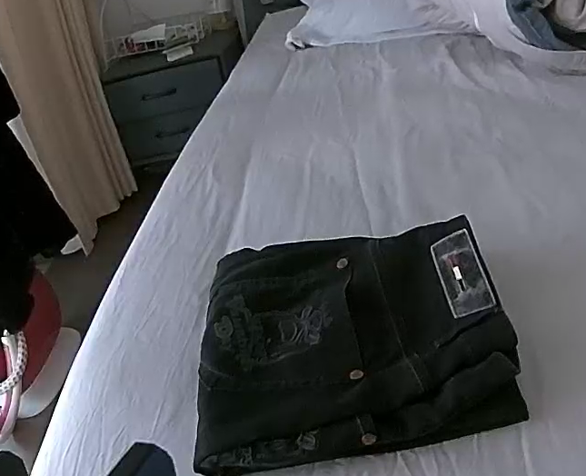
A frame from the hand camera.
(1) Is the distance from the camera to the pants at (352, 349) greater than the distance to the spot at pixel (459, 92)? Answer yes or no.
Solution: No.
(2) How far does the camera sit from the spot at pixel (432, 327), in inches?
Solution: 16.5
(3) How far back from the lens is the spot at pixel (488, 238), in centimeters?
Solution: 54.9
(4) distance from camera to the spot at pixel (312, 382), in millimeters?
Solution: 393
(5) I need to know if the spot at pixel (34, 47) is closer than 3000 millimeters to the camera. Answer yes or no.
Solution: Yes.
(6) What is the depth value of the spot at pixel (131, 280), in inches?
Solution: 24.6
